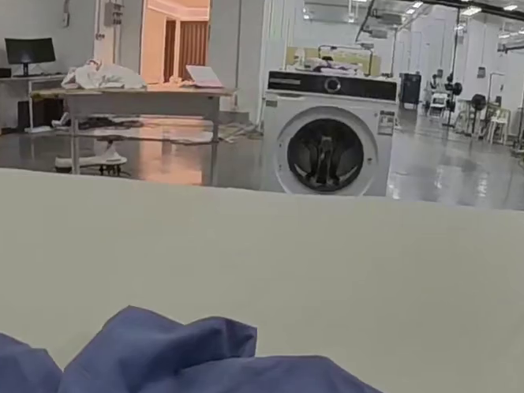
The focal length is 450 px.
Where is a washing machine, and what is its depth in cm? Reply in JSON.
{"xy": [329, 127], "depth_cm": 203.1}
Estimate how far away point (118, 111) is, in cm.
201.4
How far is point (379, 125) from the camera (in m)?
1.93
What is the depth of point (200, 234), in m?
0.69
